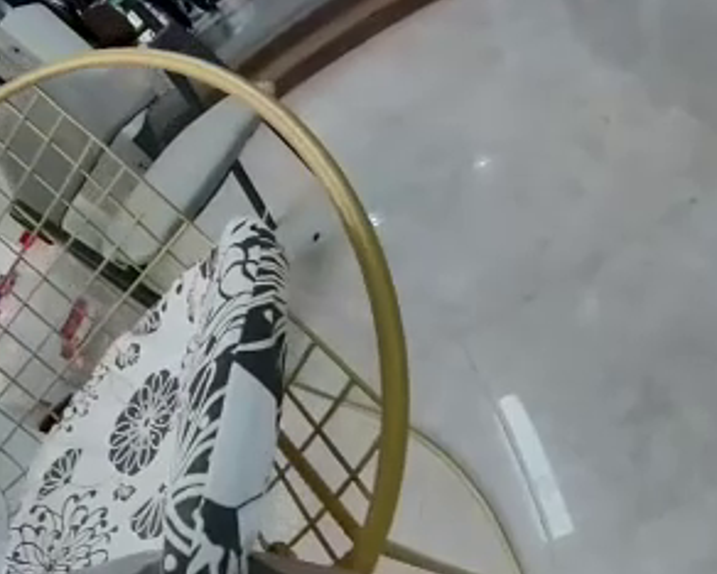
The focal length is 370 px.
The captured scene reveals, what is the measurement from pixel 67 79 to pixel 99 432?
2.808 feet

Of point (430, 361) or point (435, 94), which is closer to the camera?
point (430, 361)

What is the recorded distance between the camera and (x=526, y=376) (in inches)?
23.90

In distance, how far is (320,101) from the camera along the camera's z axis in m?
1.574

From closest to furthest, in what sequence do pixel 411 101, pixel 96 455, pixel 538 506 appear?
1. pixel 96 455
2. pixel 538 506
3. pixel 411 101

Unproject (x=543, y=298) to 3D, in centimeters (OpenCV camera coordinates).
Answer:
(32.7, 1.1, 68.1)

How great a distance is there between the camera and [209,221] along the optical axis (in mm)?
1371

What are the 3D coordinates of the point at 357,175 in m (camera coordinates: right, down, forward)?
(0.005, -0.326, 1.131)

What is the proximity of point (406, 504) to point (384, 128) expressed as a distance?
107.8 centimetres

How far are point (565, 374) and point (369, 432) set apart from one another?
34.2 cm

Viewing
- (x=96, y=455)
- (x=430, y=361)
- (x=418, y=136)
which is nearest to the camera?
(x=96, y=455)

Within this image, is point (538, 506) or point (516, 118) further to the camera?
point (516, 118)

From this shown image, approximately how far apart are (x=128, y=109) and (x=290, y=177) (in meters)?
0.639

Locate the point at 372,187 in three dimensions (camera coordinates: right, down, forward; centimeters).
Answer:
(4.3, -27.1, 106.6)

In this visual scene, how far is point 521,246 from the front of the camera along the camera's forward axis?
76.5 centimetres

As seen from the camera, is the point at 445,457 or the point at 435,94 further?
the point at 435,94

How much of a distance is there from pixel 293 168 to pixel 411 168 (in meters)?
0.491

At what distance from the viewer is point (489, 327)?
2.248 ft

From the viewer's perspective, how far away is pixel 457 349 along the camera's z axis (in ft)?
2.232

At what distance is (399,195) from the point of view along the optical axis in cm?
100.1

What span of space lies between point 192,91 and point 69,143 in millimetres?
307

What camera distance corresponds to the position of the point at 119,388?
0.840 ft

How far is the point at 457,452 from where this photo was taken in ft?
1.858
